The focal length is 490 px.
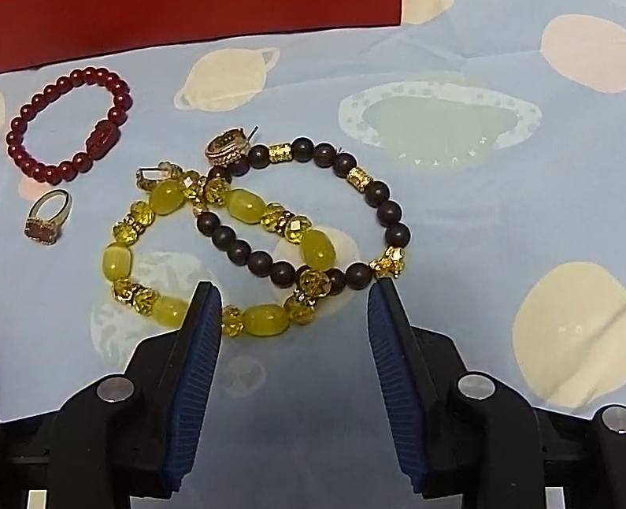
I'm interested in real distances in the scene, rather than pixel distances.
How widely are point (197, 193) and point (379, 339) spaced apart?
87 millimetres

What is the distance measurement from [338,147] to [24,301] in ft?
0.441

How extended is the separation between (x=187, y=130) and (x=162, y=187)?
29 millimetres

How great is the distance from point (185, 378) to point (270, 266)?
69 millimetres

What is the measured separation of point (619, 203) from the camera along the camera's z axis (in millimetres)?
145

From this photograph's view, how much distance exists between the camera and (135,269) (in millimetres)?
164

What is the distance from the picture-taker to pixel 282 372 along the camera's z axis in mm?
146

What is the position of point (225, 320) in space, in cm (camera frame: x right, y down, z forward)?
(-2.7, 2.1, 15.2)

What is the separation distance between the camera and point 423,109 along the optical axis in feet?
0.551

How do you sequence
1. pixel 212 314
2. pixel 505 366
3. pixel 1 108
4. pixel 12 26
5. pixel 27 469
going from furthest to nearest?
pixel 1 108, pixel 12 26, pixel 505 366, pixel 212 314, pixel 27 469

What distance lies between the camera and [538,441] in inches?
2.73

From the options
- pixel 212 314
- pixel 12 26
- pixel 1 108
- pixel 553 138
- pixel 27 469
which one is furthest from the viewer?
pixel 1 108

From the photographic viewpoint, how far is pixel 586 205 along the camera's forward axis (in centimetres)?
14.7

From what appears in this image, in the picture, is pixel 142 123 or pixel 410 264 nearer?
pixel 410 264

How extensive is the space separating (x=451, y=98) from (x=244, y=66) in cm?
8.3

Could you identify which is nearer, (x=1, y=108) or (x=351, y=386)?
(x=351, y=386)

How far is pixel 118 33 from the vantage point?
187 mm

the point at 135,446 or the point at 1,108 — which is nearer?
the point at 135,446

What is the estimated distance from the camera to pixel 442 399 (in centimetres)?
8.3

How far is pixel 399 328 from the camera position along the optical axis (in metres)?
0.102

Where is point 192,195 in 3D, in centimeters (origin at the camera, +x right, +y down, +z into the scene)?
(-4.2, -2.0, 16.6)

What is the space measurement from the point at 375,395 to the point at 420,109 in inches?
3.92

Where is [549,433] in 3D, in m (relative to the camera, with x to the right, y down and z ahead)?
(0.043, 0.034, 0.078)
